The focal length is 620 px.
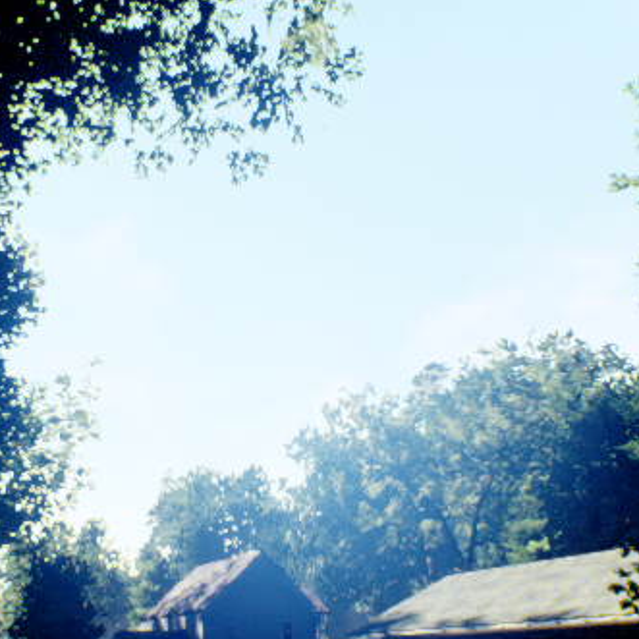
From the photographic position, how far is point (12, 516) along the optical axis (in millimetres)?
46210

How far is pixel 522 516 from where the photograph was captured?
6627 cm

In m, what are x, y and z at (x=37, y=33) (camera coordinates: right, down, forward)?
(-4.40, -4.43, 9.55)

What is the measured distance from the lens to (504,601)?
21251mm

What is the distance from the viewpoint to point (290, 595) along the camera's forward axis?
49362mm

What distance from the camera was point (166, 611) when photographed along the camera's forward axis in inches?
1921

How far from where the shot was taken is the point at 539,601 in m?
19.9

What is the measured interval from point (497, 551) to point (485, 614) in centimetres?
5466

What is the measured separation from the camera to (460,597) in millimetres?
23826

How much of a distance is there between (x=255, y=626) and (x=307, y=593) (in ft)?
23.9

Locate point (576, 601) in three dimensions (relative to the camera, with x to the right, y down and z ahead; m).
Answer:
(7.65, 8.48, 18.72)

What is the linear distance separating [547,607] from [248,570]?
33.5 metres

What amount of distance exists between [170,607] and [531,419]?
3224cm

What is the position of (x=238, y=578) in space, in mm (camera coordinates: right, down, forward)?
(-6359, 20097, 46605)

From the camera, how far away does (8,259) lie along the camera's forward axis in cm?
2589

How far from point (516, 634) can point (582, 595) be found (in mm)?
2554

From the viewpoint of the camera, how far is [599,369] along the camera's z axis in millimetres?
69235

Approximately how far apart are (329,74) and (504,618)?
16.7 m
